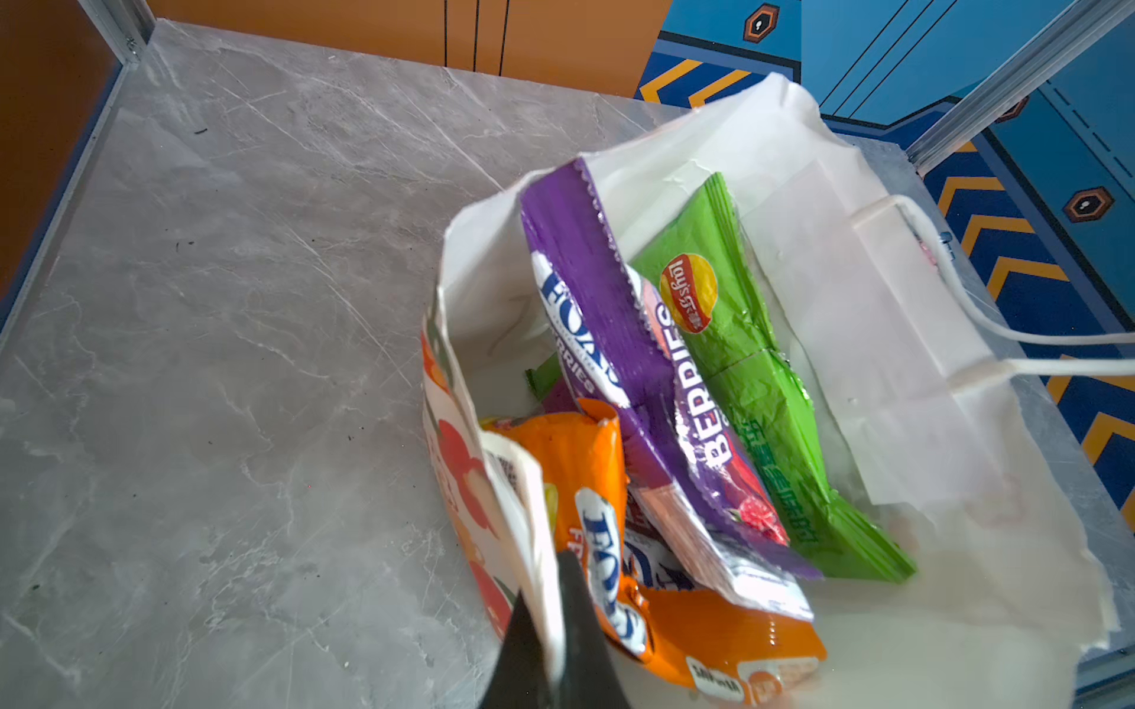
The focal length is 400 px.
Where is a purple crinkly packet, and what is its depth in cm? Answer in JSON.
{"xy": [691, 476], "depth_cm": 11.2}
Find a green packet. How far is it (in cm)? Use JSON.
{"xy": [691, 259], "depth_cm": 19.6}
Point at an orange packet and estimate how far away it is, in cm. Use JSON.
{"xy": [739, 653], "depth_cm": 12.1}
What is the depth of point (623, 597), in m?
0.10
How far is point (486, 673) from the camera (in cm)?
28.0
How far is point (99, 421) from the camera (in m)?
0.28
